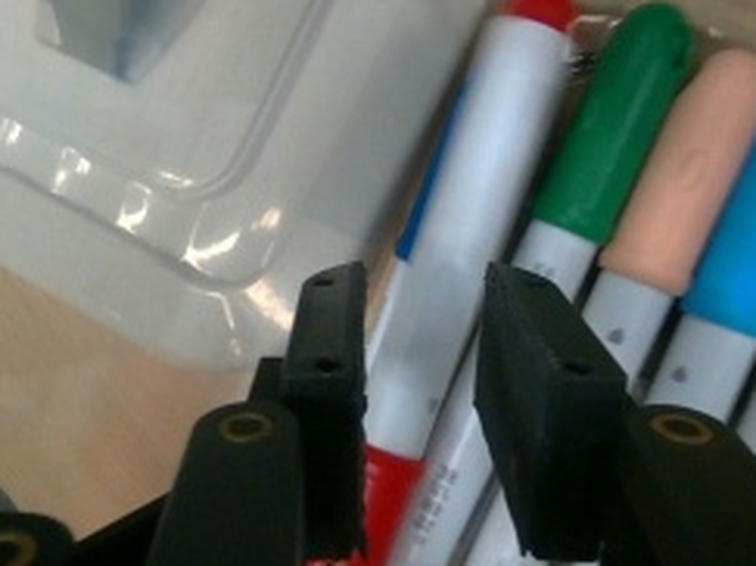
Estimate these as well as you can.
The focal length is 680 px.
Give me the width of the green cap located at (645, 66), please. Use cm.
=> Approx. 1.5 centimetres
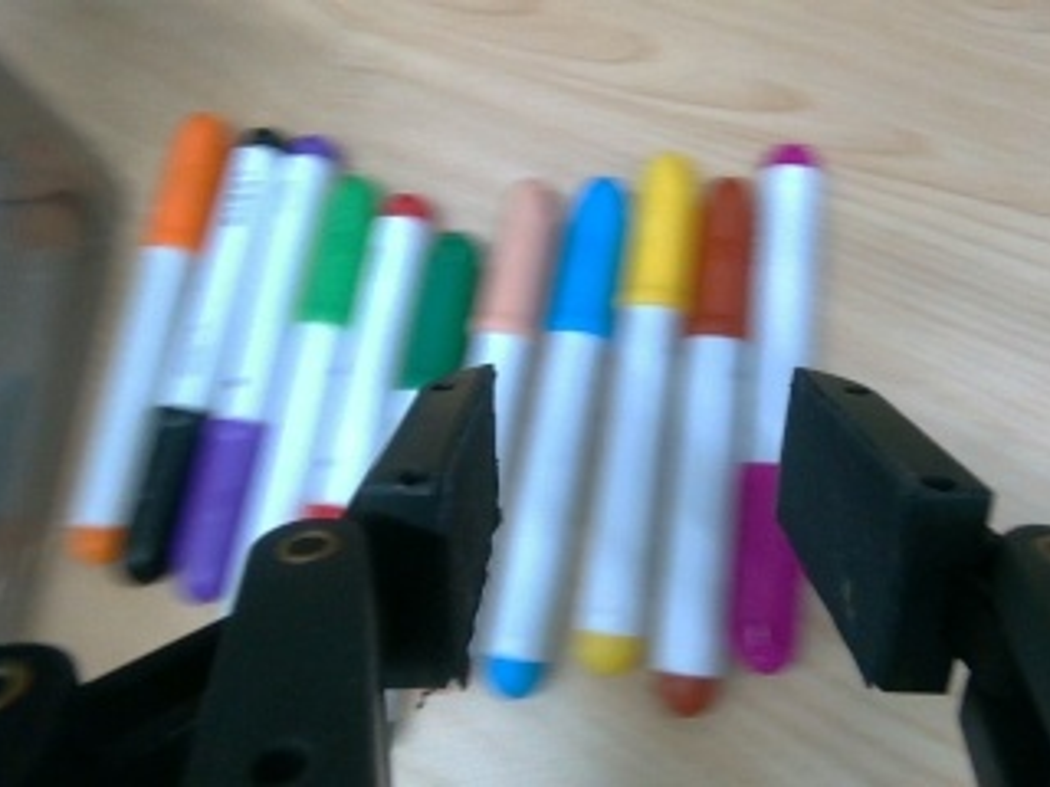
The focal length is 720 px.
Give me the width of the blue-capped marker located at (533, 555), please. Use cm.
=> Approx. 1.5 centimetres
